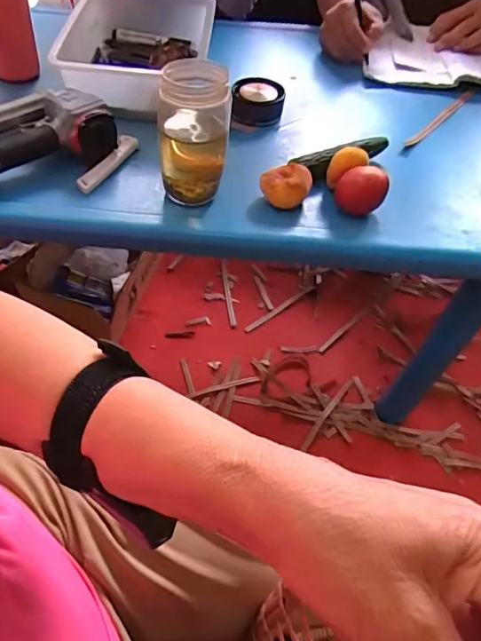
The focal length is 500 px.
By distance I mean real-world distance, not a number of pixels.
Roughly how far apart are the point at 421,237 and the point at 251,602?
1.445 feet

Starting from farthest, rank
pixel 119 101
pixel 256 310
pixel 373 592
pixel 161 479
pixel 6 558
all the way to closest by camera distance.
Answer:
pixel 256 310
pixel 119 101
pixel 6 558
pixel 161 479
pixel 373 592

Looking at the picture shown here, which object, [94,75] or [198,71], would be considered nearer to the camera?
[198,71]

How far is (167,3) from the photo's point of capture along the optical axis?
760 mm

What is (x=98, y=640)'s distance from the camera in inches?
12.20

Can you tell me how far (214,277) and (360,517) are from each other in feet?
3.34

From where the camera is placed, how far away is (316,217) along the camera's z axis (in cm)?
60.9

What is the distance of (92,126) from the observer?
59.3 centimetres

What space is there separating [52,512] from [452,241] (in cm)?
51.4

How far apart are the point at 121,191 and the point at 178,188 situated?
0.08m

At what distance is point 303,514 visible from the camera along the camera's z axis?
0.18 m

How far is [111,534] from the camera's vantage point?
1.214 feet

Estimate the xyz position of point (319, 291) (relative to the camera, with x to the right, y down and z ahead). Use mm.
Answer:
(173, -63, 1192)

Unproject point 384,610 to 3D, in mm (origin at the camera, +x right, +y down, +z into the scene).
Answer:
(47, 99, 171)

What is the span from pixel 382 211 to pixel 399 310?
0.59m

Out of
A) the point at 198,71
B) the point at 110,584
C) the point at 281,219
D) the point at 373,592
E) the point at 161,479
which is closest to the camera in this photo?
the point at 373,592

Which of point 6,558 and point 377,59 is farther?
point 377,59

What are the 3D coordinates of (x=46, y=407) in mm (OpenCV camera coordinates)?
(-99, 44, 239)

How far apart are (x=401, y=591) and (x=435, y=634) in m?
0.02

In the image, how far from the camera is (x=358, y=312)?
114.2 cm

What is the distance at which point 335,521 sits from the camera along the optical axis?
0.591ft

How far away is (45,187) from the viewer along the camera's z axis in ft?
1.91

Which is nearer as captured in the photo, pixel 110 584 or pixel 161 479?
pixel 161 479
